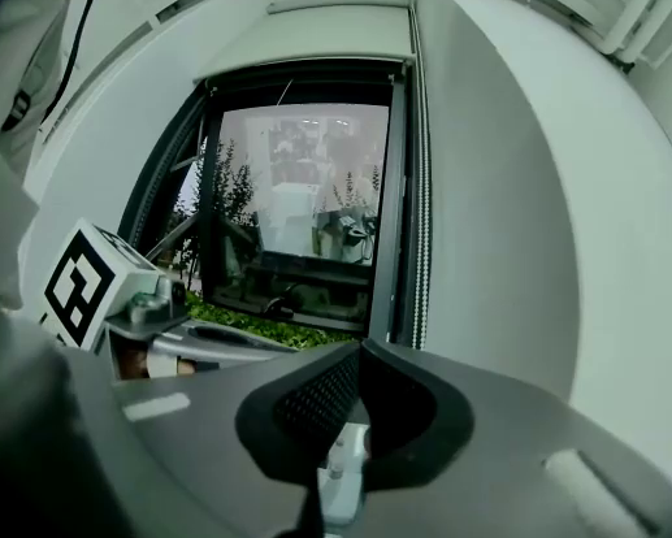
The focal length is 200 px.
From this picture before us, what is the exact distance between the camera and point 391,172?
1.108 ft

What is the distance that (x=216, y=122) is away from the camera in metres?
0.559

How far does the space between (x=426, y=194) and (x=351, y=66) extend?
1.491ft

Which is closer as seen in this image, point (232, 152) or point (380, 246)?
point (380, 246)

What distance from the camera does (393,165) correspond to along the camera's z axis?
33.9 centimetres

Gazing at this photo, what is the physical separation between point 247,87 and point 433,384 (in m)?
0.799

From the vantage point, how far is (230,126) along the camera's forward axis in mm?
564

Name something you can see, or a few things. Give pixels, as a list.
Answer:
- roller blind (332, 42)

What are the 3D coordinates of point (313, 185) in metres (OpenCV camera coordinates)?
(-0.072, -0.253, 0.569)

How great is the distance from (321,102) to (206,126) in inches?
16.75

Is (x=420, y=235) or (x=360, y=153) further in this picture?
(x=360, y=153)

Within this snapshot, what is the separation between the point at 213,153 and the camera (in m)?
0.589

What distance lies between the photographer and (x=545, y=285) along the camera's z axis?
6.5cm

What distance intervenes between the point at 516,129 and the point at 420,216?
0.205m

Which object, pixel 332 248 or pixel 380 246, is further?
pixel 332 248

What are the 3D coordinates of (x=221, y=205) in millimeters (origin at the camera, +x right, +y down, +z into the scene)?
(-408, -212, 637)

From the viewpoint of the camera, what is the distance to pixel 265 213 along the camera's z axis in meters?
0.619

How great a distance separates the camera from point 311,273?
2.125 feet
